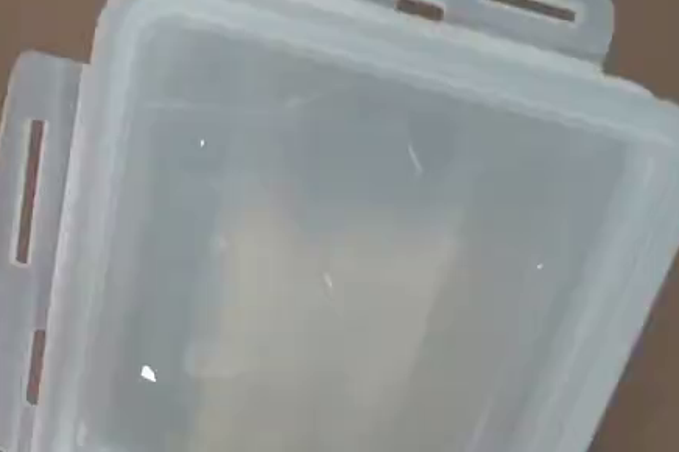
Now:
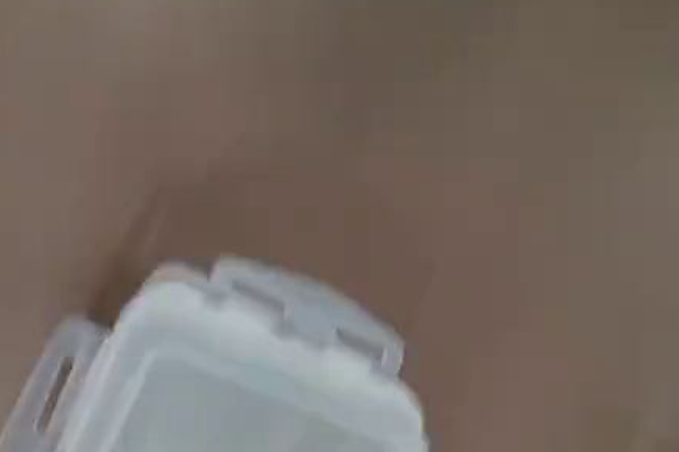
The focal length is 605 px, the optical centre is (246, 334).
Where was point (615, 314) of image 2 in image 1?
out of view
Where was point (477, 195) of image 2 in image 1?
out of view
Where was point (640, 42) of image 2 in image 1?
out of view
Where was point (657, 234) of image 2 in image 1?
out of view
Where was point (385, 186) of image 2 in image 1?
out of view
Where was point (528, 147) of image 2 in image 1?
out of view
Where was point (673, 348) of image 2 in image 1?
out of view
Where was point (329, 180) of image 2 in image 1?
out of view
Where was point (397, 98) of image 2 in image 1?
out of view
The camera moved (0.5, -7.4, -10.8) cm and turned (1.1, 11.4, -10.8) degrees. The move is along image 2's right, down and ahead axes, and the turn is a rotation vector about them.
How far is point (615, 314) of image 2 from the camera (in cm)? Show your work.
Same point in image 1: out of view, so can't triangulate
Estimated depth ~ 39.7 cm
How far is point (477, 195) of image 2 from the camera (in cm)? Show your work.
Same point in image 1: out of view, so can't triangulate
Estimated depth ~ 36.3 cm
